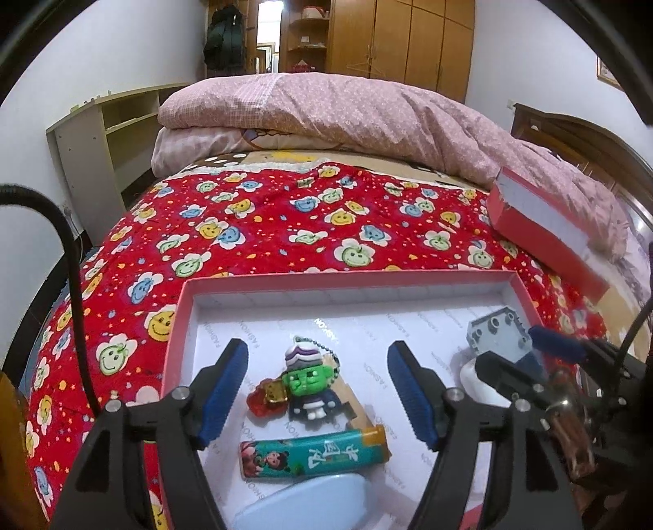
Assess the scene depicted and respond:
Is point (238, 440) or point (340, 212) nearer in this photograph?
point (238, 440)

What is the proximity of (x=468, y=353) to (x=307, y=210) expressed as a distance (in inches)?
9.20

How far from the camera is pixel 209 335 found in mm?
159

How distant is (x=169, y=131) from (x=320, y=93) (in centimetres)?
42.0

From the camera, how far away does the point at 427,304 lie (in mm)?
189

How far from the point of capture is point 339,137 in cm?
51.8

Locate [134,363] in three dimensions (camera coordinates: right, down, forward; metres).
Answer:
(-0.127, 0.059, 0.134)

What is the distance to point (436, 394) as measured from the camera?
75 millimetres

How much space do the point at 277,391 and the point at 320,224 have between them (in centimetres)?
19.5

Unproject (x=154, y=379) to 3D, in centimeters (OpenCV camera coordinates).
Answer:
(-10.6, 6.7, 13.1)

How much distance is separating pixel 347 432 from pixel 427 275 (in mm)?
123

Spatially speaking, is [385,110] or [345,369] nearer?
[345,369]

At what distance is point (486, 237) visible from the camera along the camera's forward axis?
11.99 inches

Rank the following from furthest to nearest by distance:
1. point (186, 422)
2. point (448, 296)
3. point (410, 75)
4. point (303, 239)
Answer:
point (410, 75), point (303, 239), point (448, 296), point (186, 422)

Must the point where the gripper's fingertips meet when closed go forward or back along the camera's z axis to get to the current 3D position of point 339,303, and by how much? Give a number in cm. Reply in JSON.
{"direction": "forward", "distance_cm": 5.0}

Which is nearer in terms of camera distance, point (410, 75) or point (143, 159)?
point (143, 159)

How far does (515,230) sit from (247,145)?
57.9cm

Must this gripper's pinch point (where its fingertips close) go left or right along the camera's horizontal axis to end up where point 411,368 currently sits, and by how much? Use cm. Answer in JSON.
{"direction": "right", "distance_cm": 3.8}

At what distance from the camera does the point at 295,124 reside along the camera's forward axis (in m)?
0.493

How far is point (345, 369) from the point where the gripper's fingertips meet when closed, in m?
0.039

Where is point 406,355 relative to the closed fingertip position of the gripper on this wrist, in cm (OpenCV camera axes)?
(3.9, -0.2, -3.0)

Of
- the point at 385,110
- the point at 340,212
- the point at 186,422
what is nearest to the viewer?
the point at 186,422

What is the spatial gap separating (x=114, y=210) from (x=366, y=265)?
1233 millimetres

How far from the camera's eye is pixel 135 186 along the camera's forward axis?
4.506 feet

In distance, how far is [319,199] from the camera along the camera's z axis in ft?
1.047

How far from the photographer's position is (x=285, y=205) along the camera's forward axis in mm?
298

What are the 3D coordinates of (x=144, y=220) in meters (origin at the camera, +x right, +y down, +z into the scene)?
(-0.241, -0.082, 0.285)
